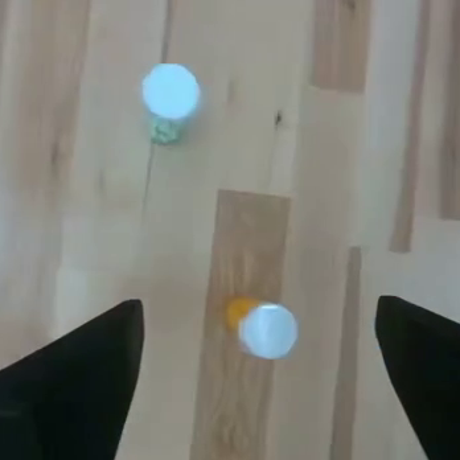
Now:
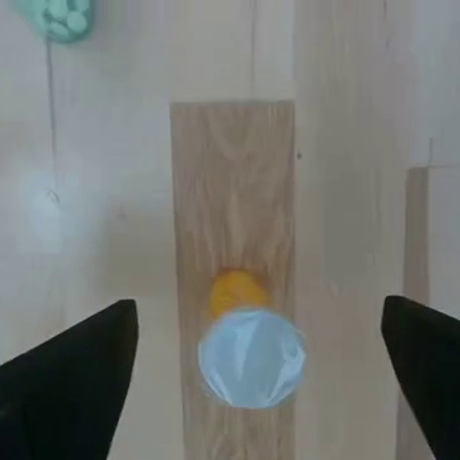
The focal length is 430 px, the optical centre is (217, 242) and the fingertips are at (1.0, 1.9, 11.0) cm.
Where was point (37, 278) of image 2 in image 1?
[115, 288]
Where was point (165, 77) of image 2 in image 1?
[218, 174]
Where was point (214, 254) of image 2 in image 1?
[232, 285]
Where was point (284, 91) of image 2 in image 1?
[286, 192]
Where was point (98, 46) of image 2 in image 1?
[182, 150]
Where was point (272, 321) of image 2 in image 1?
[286, 313]
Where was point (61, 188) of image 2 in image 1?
[142, 235]
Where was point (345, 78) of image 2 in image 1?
[320, 189]
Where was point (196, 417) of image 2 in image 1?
[205, 392]
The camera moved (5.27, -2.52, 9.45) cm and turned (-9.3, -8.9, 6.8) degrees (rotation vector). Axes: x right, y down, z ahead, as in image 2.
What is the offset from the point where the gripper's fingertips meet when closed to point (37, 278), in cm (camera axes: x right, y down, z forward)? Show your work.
In image 1: (115, 288)
Lens distortion: small
With the camera's turn undone = (115, 288) rotated by (9.3, 8.9, -6.8) degrees = (186, 225)
Parallax in x = 186 - 37 = 149 px
Pixels from centre = 186 - 217 = -31 px
Depth = (focal length * move right - pixels from centre * move ahead) / parallax = (430 * 5.27 - (-31) * 9.45) / 149 = (2266.1 - (-292.95)) / 149 = 2559.05 / 149 = 17.2 cm
Right of the camera = (x - centre x) * depth / focal length = (37 - 217) * 17.2 / 430 = -7.2 cm
Down from the camera = (y - centre y) * depth / focal length = (278 - 242) * 17.2 / 430 = 1.4 cm
Offset = (right, down, depth) - fingertips = (-7.2, 1.4, 17.2) - (1.0, 1.9, 11.0) = (-8.2, -0.5, 6.2) cm
Between the fingers? no
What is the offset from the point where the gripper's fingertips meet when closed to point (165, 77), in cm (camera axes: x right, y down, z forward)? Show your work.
In image 1: (218, 174)
Lens distortion: small
With the camera's turn undone = (218, 174) rotated by (9.3, 8.9, -6.8) degrees = (274, 95)
Parallax in x = 274 - 165 = 109 px
Pixels from centre = 274 - 217 = 57 px
Depth = (focal length * move right - pixels from centre * move ahead) / parallax = (430 * 5.27 - 57 * 9.45) / 109 = (2266.1 - 538.65) / 109 = 1727.45 / 109 = 15.8 cm
Right of the camera = (x - centre x) * depth / focal length = (165 - 217) * 15.8 / 430 = -1.9 cm
Down from the camera = (y - centre y) * depth / focal length = (77 - 242) * 15.8 / 430 = -6.1 cm
Offset = (right, down, depth) - fingertips = (-1.9, -6.1, 15.8) - (1.0, 1.9, 11.0) = (-2.9, -8.0, 4.8) cm
Between the fingers? no
